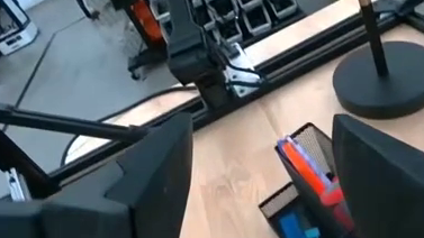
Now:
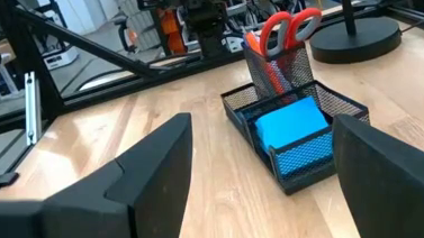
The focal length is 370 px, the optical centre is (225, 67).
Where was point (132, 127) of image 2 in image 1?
hidden
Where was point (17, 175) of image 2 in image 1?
out of view
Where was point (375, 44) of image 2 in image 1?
[420, 96]
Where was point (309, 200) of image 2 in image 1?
out of view
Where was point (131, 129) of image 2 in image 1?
hidden
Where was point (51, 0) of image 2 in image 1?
out of view
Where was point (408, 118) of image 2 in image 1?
out of view
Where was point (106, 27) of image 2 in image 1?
out of view
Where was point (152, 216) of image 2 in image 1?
on the gripper
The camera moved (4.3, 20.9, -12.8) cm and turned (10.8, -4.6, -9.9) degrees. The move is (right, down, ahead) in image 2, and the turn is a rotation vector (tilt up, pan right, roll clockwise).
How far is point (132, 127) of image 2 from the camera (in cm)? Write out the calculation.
Same point in image 1: hidden, so can't triangulate
Estimated depth ≈ 60.4 cm
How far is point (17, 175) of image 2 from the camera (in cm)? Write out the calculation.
Same point in image 1: out of view, so can't triangulate
Estimated depth ≈ 55.6 cm
